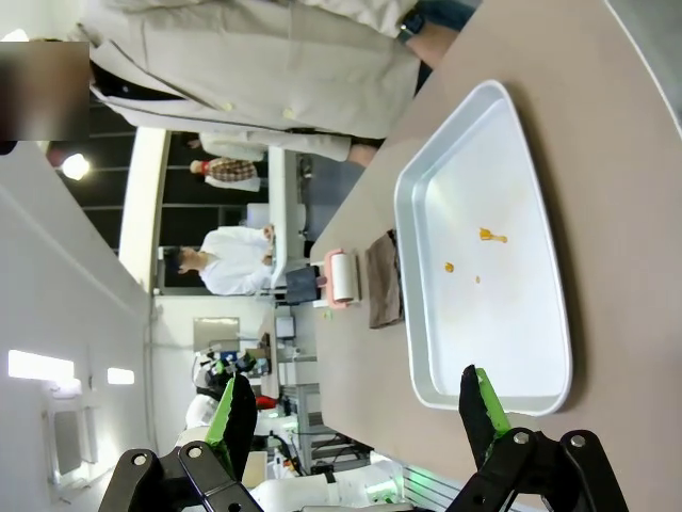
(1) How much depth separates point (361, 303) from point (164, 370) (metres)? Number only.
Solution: 4.15
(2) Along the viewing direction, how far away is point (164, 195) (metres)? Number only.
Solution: 5.68
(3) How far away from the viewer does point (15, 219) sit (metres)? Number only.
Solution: 1.88
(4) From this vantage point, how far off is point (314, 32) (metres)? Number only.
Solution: 0.58
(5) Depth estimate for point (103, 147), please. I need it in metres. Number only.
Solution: 5.14
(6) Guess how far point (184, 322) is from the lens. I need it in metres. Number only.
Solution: 5.35
